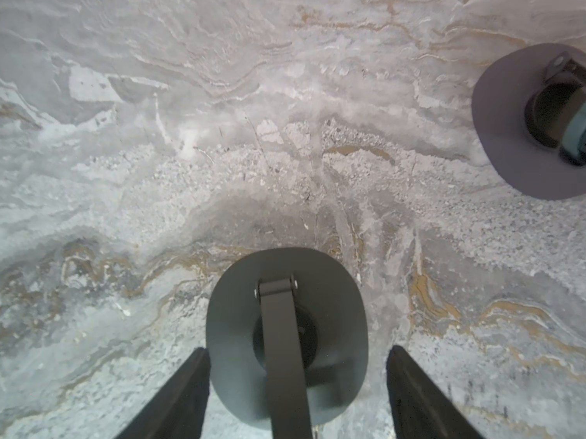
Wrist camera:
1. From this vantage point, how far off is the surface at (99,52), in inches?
6.2 inches.
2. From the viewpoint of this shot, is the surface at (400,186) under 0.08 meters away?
No.
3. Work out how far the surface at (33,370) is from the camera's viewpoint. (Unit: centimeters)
14.0 centimeters.
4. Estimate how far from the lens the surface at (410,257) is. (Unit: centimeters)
13.8 centimeters.
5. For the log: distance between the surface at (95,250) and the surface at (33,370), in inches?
2.5 inches.
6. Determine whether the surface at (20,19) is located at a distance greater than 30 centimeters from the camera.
No.
